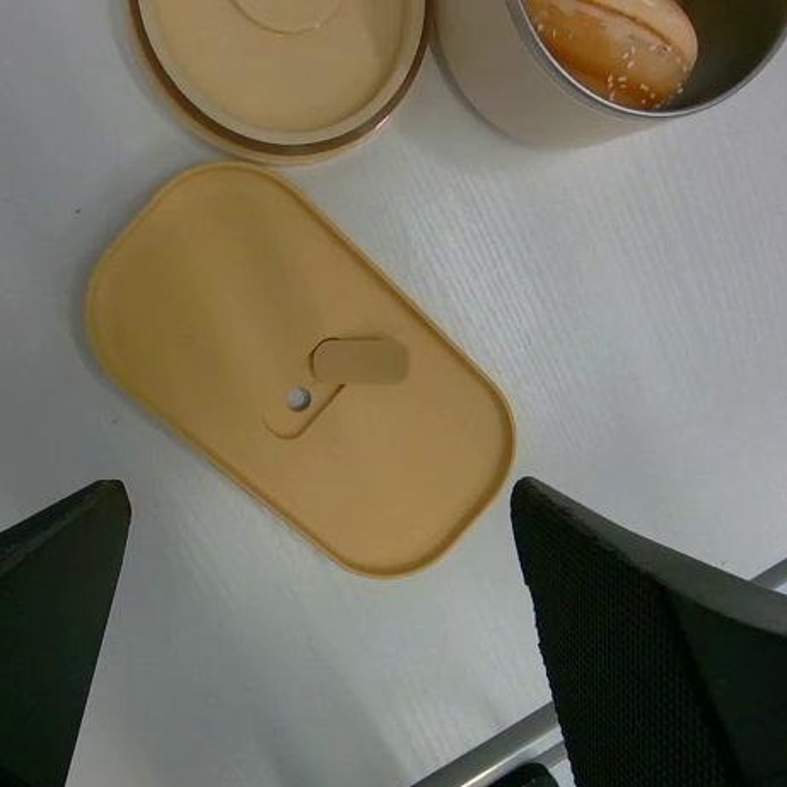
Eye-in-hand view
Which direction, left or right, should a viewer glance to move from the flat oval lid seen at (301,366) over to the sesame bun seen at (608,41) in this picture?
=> right
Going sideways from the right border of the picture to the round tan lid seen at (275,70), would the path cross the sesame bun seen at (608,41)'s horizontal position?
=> yes
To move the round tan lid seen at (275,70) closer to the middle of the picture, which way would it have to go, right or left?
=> right
